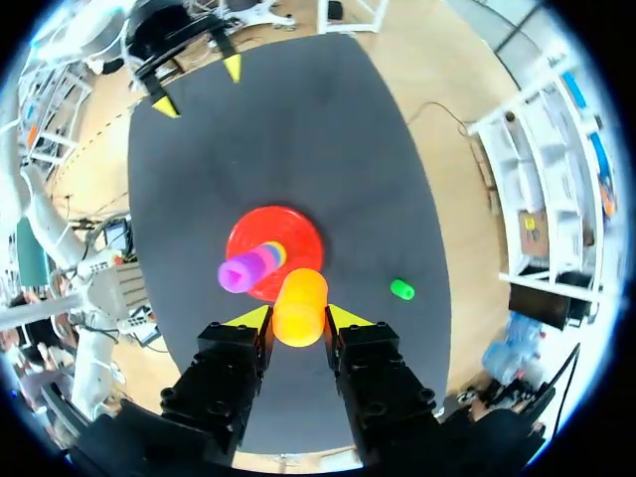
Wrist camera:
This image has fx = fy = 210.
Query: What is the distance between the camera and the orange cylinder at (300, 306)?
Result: 10.2 cm
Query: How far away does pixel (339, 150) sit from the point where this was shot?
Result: 37.4 cm
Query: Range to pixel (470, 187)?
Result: 106.5 cm
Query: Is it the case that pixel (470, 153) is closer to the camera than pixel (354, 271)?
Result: no
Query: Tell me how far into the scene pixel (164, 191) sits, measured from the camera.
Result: 38.4 cm
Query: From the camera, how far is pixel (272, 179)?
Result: 37.8 cm
